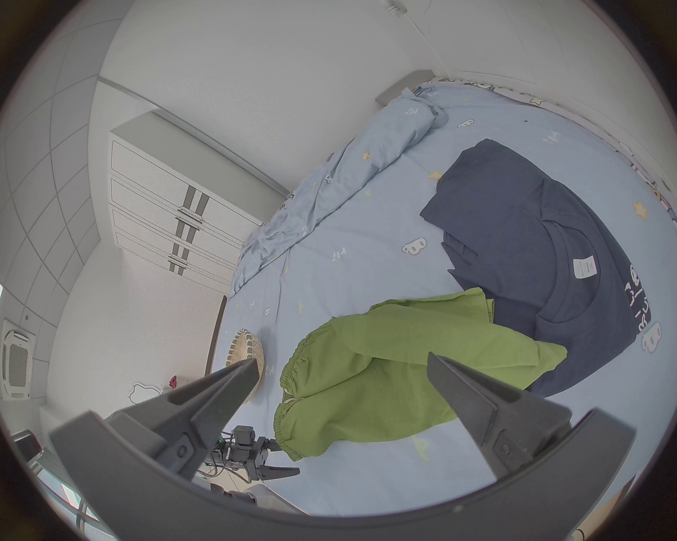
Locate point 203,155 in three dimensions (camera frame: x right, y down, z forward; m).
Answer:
(-1.109, -0.952, 1.139)

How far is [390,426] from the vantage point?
217mm

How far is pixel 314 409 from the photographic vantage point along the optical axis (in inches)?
10.42

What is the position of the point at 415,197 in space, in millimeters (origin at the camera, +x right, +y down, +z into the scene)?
(187, -177, 403)

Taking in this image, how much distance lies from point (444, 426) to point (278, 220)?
3.550 feet

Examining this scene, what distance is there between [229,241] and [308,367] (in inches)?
61.88

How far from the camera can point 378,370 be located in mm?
267

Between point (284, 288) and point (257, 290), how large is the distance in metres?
0.301

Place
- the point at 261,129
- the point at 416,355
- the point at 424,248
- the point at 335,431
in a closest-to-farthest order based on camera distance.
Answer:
the point at 416,355 < the point at 335,431 < the point at 424,248 < the point at 261,129

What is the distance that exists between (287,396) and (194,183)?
1.452 meters

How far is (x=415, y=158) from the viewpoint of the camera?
459mm

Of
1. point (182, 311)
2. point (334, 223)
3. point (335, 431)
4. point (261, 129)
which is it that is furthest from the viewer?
point (182, 311)

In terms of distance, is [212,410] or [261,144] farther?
[261,144]

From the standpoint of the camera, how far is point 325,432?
0.246 m

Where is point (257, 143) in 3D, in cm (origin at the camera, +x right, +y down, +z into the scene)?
(-68.1, -108.8, 129.3)

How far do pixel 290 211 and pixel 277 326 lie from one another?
1.789 feet

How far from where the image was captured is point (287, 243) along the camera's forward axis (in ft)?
2.659

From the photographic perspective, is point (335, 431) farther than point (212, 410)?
Yes

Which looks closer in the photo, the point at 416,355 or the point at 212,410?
the point at 212,410

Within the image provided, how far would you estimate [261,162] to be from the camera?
56.59 inches

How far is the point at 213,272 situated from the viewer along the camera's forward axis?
1881 millimetres

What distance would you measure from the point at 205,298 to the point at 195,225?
1.379 m

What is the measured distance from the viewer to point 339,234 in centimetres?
57.0
